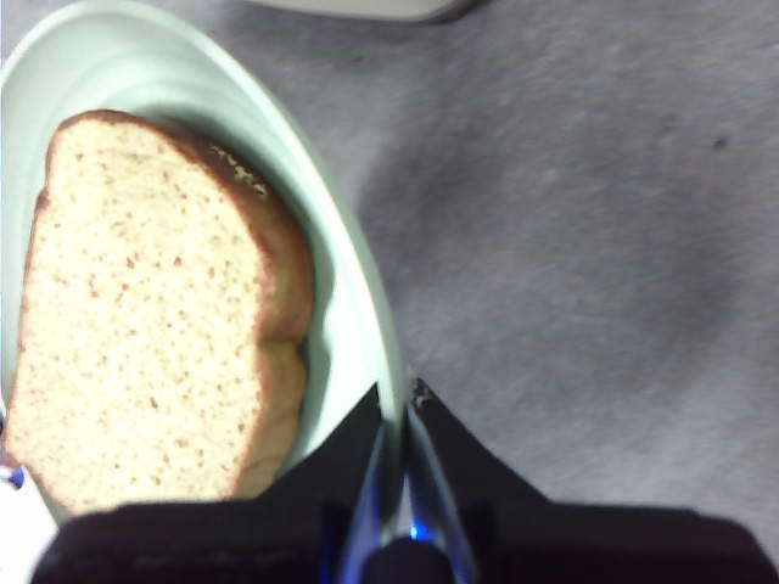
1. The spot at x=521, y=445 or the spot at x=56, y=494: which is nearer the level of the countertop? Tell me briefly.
It's the spot at x=521, y=445.
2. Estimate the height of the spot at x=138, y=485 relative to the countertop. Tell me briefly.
It's 0.145 metres up.
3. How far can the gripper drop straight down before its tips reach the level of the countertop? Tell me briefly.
I'd estimate 0.146 metres.
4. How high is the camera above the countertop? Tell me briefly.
The camera is at 0.266 metres.
